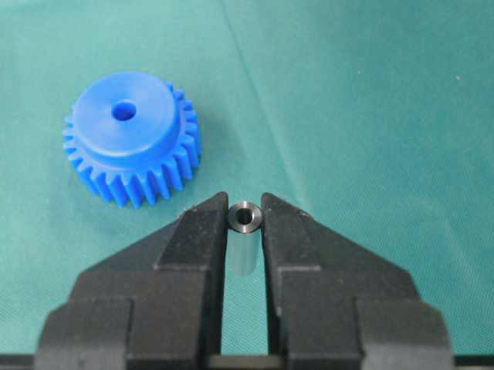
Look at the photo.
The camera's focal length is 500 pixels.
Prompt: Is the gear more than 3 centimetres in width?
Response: yep

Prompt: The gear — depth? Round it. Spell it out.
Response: twenty-seven centimetres

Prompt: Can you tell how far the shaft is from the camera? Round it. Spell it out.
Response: fifteen centimetres

